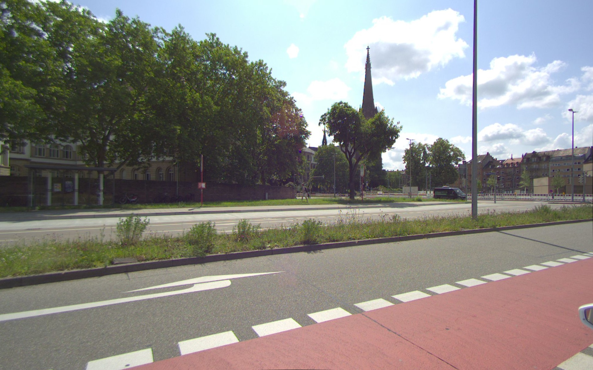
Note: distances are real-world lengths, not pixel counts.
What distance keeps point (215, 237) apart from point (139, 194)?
27007 mm

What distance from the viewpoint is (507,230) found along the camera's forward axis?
1059 cm

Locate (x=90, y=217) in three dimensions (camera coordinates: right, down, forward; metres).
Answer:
(-10.52, 1.47, 15.32)

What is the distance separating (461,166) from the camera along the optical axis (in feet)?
140

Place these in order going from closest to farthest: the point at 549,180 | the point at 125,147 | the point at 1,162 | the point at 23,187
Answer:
the point at 23,187 < the point at 125,147 < the point at 1,162 < the point at 549,180

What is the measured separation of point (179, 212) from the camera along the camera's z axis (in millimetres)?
18262

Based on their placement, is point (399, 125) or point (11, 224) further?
point (399, 125)

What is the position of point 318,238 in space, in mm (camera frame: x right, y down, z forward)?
(504, 1228, 7609)

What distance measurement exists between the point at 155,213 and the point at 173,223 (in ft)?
18.4

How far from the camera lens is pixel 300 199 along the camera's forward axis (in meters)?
26.4

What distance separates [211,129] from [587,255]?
1178 inches

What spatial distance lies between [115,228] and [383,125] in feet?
100

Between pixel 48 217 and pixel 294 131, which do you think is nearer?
pixel 48 217

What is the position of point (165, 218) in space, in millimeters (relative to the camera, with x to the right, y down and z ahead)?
(-6869, 1529, 15635)

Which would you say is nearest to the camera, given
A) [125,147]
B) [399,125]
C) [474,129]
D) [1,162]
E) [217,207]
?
[474,129]

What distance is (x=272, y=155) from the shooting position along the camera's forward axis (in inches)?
1661

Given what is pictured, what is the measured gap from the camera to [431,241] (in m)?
8.16

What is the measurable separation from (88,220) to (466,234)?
52.2 ft

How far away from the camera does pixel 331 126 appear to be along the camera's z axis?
34336 mm

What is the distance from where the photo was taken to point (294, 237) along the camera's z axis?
300 inches

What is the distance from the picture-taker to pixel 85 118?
25679 millimetres

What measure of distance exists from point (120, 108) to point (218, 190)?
17.4 metres

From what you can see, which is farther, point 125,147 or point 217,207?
point 125,147
